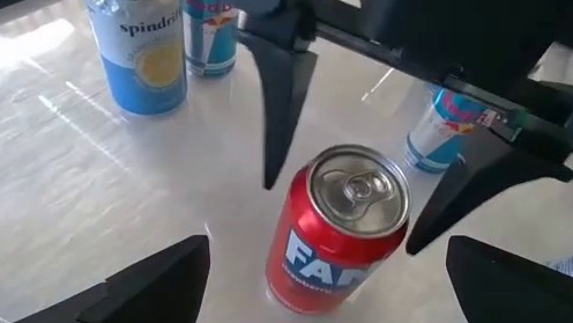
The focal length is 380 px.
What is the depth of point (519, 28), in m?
0.093
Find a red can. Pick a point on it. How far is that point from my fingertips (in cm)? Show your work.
Where the fingertips would meet: pixel (334, 254), depth ≈ 11.0 cm
Red can: pixel (337, 228), depth ≈ 17.5 cm
Forward = object depth − fingertip depth = 17.5 − 11.0 = 6.5 cm
Right of the fingertips ≈ 0.8 cm
Down from the fingertips ≈ 0.0 cm
Total distance = √(forward² + right² + down²) = √(6.5² + 0.8² + 0.0²) = 6.5 cm
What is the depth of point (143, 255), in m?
0.274
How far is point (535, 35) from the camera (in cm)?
9.3
